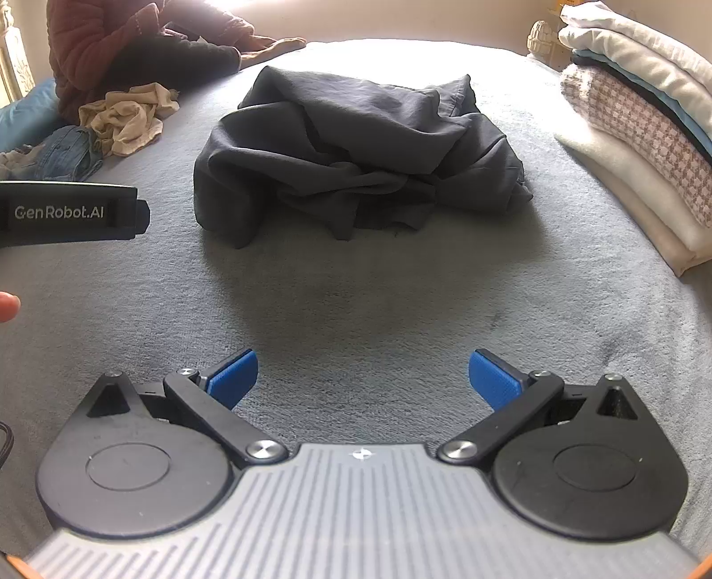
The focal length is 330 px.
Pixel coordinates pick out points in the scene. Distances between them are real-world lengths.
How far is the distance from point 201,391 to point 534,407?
91mm

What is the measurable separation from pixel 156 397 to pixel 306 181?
213 millimetres

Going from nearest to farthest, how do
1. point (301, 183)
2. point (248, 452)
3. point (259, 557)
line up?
point (259, 557) → point (248, 452) → point (301, 183)

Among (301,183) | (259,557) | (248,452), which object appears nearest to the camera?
(259,557)

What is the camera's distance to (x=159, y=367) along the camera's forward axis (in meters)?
0.231

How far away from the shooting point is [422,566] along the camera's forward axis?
35 millimetres

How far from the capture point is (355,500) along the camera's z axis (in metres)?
0.049

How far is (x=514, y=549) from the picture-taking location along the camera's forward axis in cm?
3.5

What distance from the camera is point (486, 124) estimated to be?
0.307 metres

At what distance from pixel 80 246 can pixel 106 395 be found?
0.411 meters

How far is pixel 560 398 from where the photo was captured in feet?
0.277

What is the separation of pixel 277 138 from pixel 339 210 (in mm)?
87

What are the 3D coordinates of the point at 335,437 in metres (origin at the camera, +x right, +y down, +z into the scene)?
(-0.017, 0.087, 0.197)

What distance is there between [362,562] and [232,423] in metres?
0.047

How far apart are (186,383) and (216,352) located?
0.540 ft

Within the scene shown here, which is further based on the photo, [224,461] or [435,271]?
[435,271]

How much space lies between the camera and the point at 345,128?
257mm

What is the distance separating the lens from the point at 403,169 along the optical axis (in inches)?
11.03

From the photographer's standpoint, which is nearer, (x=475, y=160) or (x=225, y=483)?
(x=225, y=483)

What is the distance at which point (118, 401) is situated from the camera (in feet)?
0.254

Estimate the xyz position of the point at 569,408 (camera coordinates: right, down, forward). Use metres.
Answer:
(0.064, 0.033, 0.084)

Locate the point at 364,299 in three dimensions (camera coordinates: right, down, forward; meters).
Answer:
(0.002, -0.001, 0.266)

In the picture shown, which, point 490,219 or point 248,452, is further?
point 490,219
